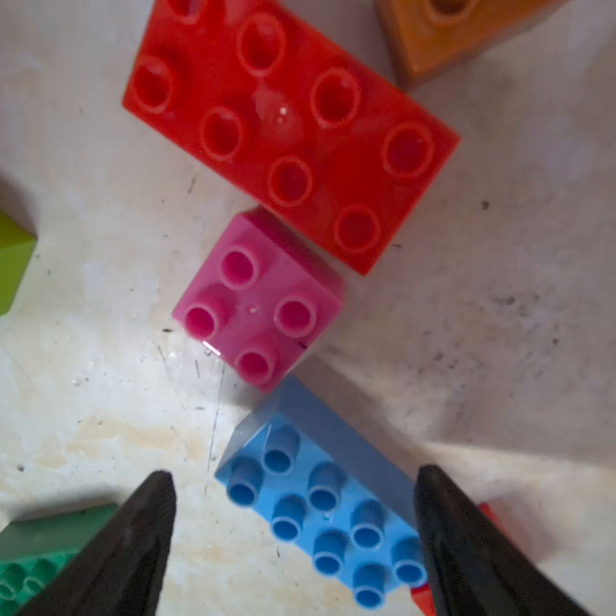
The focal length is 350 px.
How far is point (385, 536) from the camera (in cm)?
9.4
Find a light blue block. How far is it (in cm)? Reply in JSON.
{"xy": [322, 511], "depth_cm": 9.4}
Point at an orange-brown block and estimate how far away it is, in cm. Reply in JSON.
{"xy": [451, 32], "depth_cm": 6.2}
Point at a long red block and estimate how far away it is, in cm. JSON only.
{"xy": [290, 123], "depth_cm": 6.9}
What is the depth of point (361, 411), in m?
0.111
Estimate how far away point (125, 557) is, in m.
0.080
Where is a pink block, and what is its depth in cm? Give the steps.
Position in the image: (258, 298)
Opposite edges: (208, 255), (310, 344)
Size in the image = √((310 - 208)² + (344 - 255)²) = 135 px
Real size ≈ 3.2 cm
Depth = focal length × real size / size in the image = 350 × 3.2 / 135 = 8.3 cm
